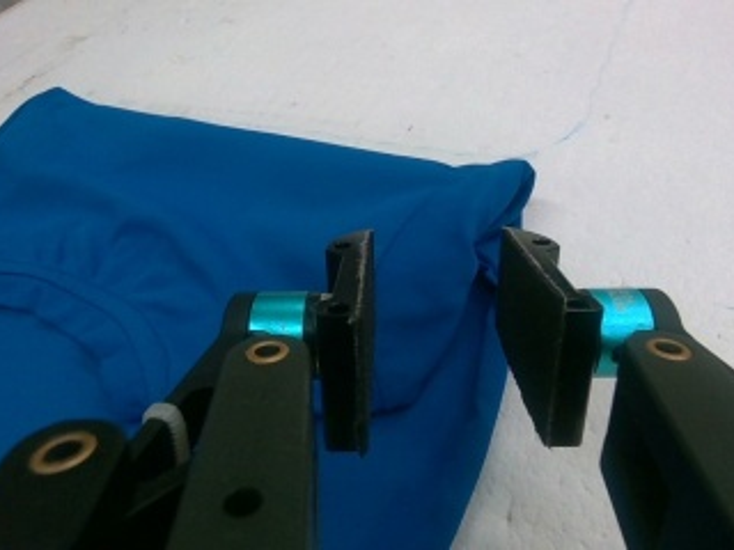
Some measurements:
Question: please estimate depth for the point at (622, 493)
Answer in a sentence.
Answer: The point at (622, 493) sits about 0.070 m away.

Question: The point at (712, 232) vs the point at (196, 397): is the first one nearer the camera? True or false?
Answer: false

Question: i need the depth for the point at (652, 500)
Answer in a sentence.
Answer: Its depth is about 0.063 m.

Question: Tell me the distance from the viewpoint to the point at (145, 202). Tell me briefly.
Answer: About 0.234 m.

Question: Check the photo: how much farther is the point at (33, 425) than the point at (732, 301)? Tell me briefly.
Answer: Roughly 0.032 m.

Question: Distance from the point at (33, 425) to the point at (622, 493)? Tell me briefly.
Answer: Somewhere around 0.187 m.

